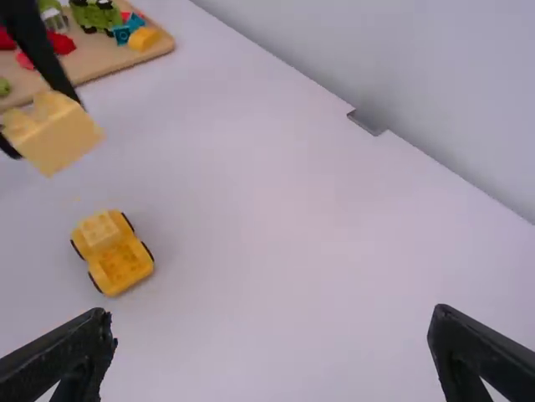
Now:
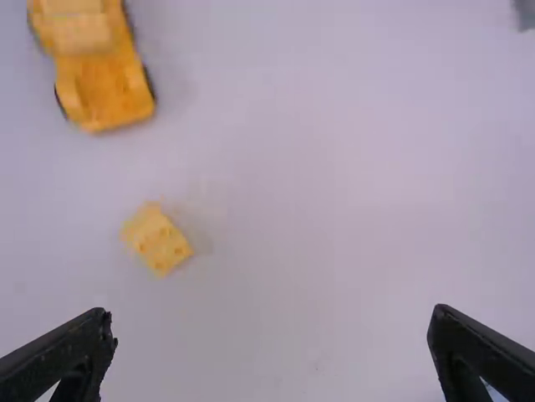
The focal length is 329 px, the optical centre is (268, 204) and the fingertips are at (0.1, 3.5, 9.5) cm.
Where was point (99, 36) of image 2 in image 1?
[112, 231]
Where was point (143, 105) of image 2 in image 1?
[145, 264]
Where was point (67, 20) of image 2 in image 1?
[93, 230]
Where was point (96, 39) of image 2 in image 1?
[110, 234]
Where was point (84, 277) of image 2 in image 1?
out of view
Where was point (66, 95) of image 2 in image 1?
[95, 274]
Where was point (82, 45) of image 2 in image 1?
[102, 239]
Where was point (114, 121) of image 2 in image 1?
[128, 280]
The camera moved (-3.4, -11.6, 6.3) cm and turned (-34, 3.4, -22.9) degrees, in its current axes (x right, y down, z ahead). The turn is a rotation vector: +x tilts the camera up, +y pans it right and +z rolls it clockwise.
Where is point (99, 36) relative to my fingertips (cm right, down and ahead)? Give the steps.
Match in image 1: (112, 231)
Lens distortion: small
Without the rotation = (112, 231) rotated by (34, -3.4, 22.9) degrees = (98, -69)
Shift in y = -69 - 36 = -105 px
Pixels from centre = -69 - 204 = -273 px
Depth = (focal length * move down - pixels from centre * move ahead) / shift = (329 * (-11.6) - (-273) * 6.3) / (-105) = (-3816.4 - (-1719.9)) / (-105) = -2096.5 / (-105) = 20.0 cm
Right of the camera ~ -10.4 cm
Down from the camera ~ -10.4 cm
From the fingertips = (right, down, depth) - fingertips = (-10.4, -10.4, 20.0) - (0.1, 3.5, 9.5) = (-10.5, -13.9, 10.5) cm
Would closing now pinch that exact spot? no
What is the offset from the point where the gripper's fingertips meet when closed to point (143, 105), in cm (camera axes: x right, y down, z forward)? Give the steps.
Match in image 1: (145, 264)
Lens distortion: small
Without the rotation = (145, 264) rotated by (34, -3.4, 22.9) degrees = (133, -5)
Shift in y = -5 - 105 = -110 px
Pixels from centre = -5 - 204 = -209 px
Depth = (focal length * move down - pixels from centre * move ahead) / shift = (329 * (-11.6) - (-209) * 6.3) / (-110) = (-3816.4 - (-1316.7)) / (-110) = -2499.7 / (-110) = 22.7 cm
Right of the camera = (x - centre x) * depth / focal length = (143 - 268) * 22.7 / 329 = -8.6 cm
Down from the camera = (y - centre y) * depth / focal length = (105 - 204) * 22.7 / 329 = -6.8 cm
From the fingertips = (right, down, depth) - fingertips = (-8.6, -6.8, 22.7) - (0.1, 3.5, 9.5) = (-8.7, -10.3, 13.2) cm
Would closing now pinch that exact spot? no
